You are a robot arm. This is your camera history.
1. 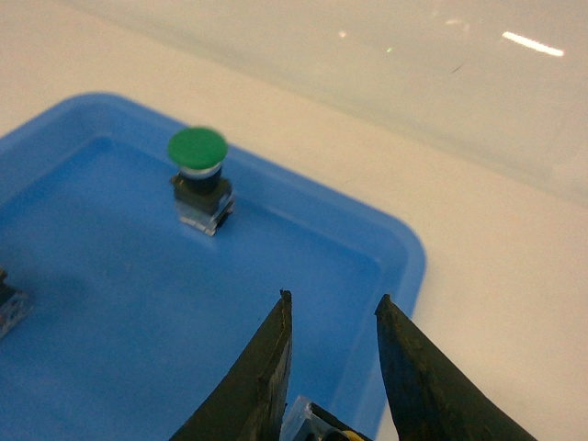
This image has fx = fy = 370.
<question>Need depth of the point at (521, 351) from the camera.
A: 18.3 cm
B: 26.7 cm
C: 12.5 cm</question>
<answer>B</answer>
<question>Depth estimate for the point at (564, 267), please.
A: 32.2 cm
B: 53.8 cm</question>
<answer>A</answer>
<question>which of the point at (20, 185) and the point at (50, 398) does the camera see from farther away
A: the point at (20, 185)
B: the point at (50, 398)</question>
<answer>A</answer>
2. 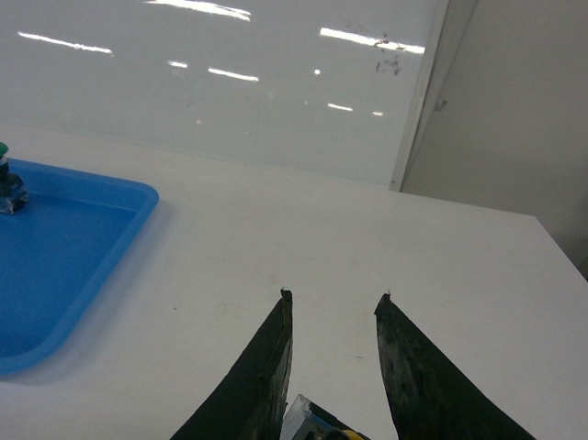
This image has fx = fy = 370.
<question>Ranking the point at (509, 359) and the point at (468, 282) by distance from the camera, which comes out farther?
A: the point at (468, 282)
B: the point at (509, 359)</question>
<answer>A</answer>
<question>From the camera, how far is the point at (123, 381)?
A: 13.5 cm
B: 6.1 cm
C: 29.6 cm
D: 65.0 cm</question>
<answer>C</answer>
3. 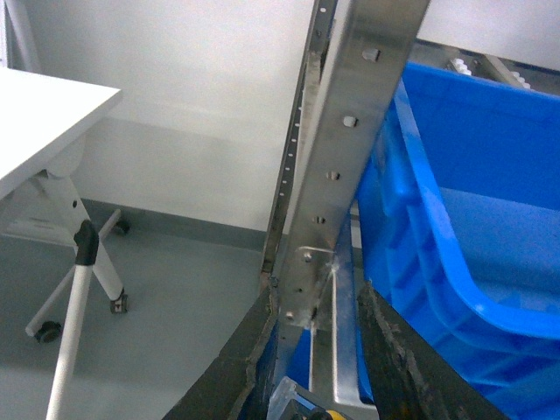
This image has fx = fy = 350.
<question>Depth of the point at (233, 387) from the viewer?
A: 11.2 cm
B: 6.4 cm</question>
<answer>B</answer>
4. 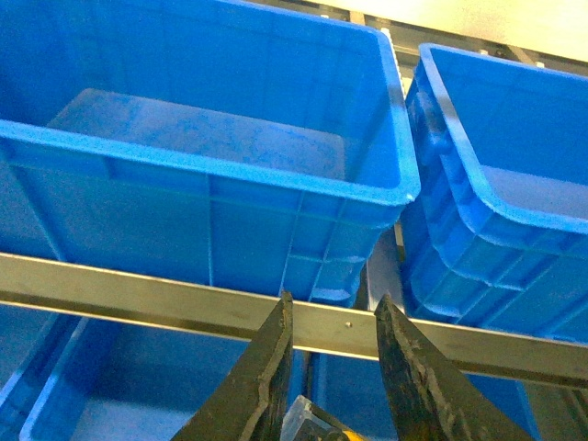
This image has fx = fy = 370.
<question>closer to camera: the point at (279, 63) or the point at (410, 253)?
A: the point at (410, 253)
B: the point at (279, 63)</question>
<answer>A</answer>
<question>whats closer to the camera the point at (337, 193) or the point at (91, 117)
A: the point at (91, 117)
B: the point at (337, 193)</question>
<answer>B</answer>
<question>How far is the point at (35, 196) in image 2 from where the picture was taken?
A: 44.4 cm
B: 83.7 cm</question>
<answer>A</answer>
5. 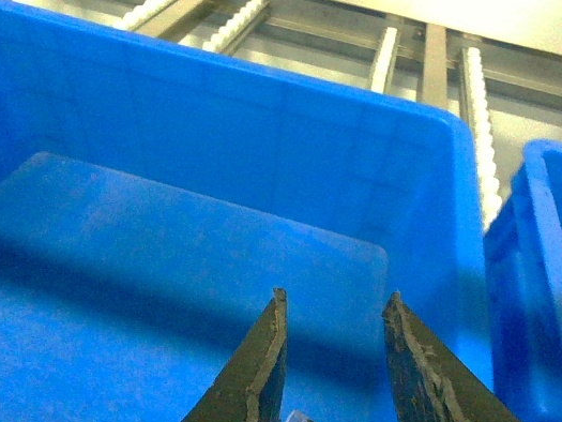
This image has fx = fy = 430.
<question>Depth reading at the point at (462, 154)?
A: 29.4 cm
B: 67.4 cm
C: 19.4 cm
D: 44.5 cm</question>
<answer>A</answer>
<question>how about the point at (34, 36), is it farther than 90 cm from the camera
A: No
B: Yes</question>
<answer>A</answer>
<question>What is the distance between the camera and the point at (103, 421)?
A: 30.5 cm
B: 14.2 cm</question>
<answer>A</answer>
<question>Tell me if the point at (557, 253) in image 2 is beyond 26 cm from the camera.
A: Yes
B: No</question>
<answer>A</answer>
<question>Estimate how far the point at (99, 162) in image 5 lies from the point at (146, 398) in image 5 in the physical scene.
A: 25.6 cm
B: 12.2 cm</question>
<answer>A</answer>
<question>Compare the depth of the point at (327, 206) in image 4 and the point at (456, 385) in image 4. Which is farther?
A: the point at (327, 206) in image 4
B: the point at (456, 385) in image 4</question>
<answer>A</answer>
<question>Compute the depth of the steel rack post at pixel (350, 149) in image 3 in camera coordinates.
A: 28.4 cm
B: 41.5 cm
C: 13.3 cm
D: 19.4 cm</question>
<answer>A</answer>
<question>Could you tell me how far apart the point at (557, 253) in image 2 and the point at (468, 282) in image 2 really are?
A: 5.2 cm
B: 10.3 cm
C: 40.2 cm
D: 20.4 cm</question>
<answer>D</answer>
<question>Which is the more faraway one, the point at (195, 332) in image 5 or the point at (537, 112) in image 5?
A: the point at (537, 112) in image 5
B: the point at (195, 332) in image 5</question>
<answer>A</answer>
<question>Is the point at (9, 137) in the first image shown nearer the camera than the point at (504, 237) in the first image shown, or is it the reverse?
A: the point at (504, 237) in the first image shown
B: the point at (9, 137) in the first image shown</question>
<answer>B</answer>
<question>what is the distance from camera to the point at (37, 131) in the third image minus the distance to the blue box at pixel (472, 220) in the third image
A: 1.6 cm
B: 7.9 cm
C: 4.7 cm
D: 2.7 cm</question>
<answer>B</answer>
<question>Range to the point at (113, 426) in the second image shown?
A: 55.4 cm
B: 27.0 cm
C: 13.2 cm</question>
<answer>B</answer>
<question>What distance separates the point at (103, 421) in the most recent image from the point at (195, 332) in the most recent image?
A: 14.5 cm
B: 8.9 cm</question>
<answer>B</answer>
